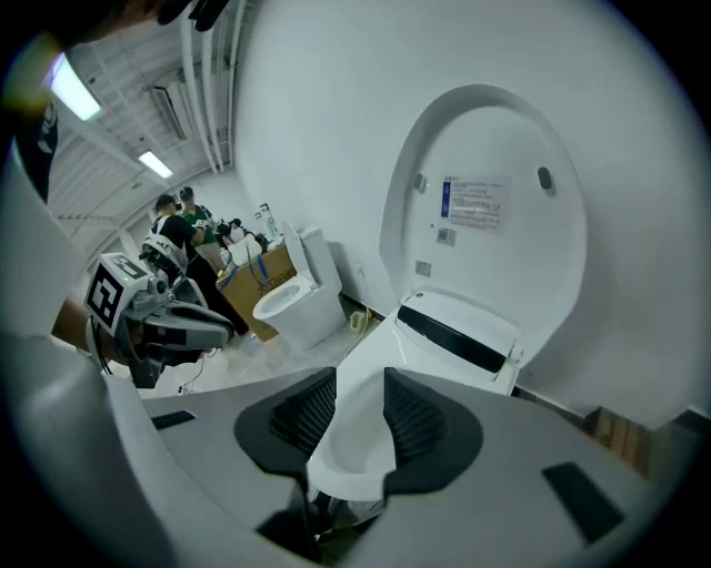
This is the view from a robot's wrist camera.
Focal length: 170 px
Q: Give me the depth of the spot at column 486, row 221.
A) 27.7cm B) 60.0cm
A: A
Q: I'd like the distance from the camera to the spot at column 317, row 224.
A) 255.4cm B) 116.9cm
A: B
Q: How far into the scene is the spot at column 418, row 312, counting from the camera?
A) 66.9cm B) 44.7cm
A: B
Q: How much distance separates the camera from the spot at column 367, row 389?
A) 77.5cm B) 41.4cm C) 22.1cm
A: B
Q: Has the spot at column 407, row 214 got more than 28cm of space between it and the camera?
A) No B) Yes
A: B
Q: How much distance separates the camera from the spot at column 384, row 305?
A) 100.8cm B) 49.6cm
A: A
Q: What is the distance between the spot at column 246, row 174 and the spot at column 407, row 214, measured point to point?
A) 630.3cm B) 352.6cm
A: B
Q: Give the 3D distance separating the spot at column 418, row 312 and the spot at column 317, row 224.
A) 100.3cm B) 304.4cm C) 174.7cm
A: A
